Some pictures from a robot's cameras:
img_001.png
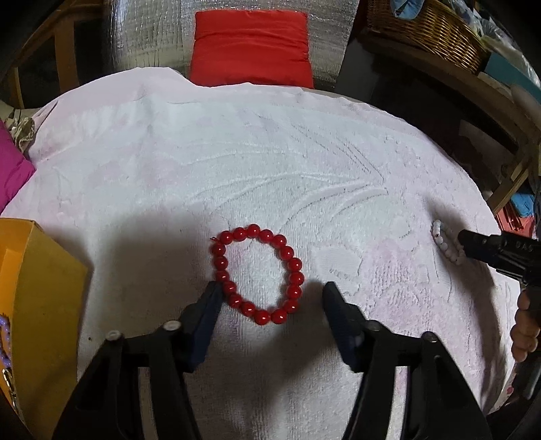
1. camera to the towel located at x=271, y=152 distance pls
20.9 cm
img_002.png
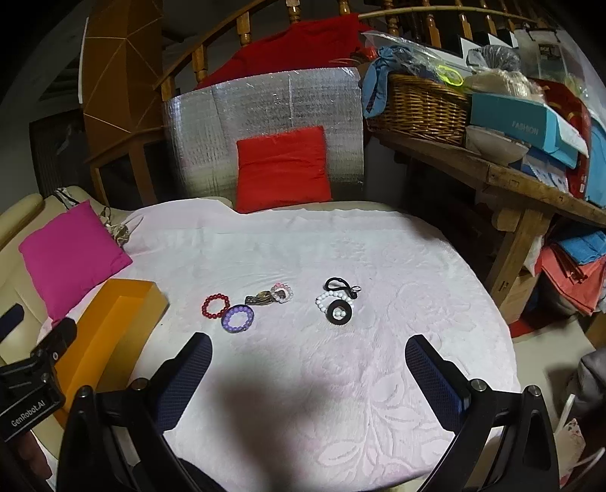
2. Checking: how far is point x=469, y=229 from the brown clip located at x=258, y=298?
81.1 cm
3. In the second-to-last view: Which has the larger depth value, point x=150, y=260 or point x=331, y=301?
point x=150, y=260
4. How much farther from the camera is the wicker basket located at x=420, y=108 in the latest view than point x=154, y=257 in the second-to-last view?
40.6 cm
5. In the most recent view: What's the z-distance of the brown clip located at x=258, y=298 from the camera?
42.5 cm
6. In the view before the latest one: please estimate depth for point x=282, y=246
13.7 cm
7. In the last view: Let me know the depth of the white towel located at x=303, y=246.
58.1 cm
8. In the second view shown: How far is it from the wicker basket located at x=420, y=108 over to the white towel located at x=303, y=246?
57.3 cm
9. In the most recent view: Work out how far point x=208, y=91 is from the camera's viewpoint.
81.9 cm
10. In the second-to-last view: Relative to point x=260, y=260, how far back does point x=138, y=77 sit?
16.3 cm
